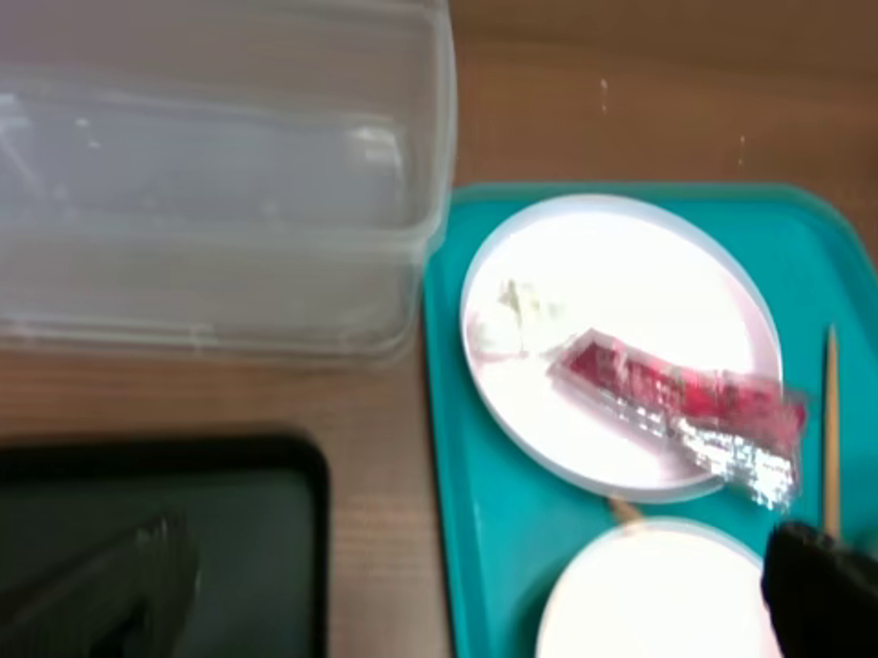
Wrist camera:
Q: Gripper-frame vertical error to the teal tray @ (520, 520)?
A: Down by 0.143 meters
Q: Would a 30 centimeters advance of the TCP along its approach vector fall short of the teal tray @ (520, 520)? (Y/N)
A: N
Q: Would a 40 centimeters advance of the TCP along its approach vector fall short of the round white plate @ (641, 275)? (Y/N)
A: N
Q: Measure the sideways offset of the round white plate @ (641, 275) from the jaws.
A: Right by 0.099 meters
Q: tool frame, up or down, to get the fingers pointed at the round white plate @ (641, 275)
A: Down
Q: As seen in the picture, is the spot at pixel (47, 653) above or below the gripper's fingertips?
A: Below
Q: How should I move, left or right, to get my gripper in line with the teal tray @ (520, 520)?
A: Right
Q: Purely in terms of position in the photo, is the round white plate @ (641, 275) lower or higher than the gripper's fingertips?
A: Higher
